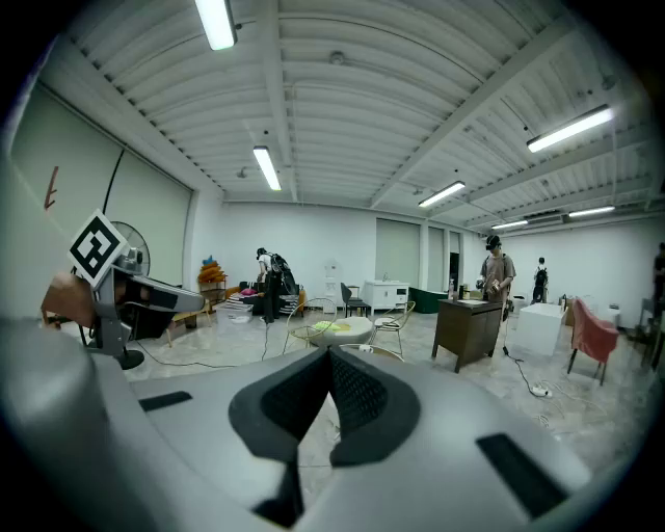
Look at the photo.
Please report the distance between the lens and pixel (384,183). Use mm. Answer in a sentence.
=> From where the picture was taken, pixel (384,183) is about 2860 mm away.
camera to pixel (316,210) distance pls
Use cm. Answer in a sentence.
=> Relative to the camera, pixel (316,210) sits at a depth of 376.4 cm.
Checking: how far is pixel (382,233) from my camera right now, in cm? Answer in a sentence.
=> The distance from the camera to pixel (382,233) is 413.3 cm.
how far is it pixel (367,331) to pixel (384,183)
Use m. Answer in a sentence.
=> The distance separating pixel (367,331) and pixel (384,183) is roughly 2.819 m.
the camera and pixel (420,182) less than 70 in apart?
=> No.
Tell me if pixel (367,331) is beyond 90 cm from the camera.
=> Yes.
